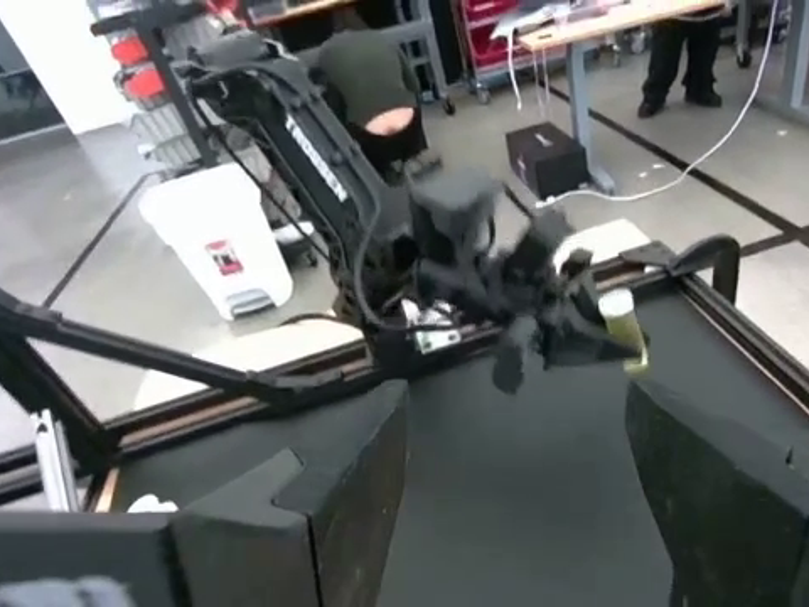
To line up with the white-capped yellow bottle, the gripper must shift right.
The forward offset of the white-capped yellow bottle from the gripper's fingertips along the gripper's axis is 31.9cm.
